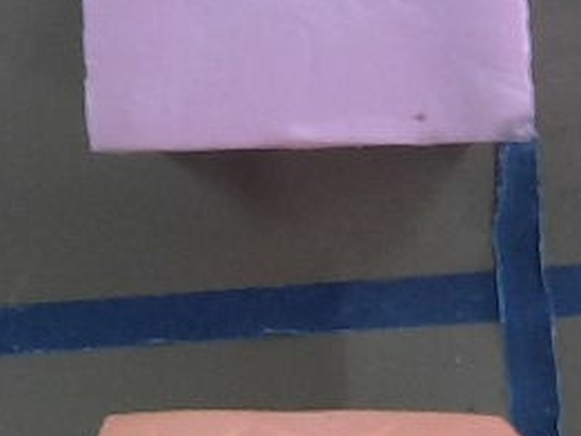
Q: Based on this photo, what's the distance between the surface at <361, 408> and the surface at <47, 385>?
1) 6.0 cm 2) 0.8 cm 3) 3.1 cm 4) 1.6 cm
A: 1) 6.0 cm
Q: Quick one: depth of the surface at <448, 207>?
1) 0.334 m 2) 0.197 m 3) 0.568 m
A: 2) 0.197 m
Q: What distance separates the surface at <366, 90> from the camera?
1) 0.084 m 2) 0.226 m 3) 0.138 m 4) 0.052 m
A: 3) 0.138 m
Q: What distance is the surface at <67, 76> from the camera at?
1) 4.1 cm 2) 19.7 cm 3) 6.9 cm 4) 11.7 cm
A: 2) 19.7 cm
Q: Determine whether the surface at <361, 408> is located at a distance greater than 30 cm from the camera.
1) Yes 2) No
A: 2) No
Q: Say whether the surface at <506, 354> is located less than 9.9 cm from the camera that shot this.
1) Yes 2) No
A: 2) No
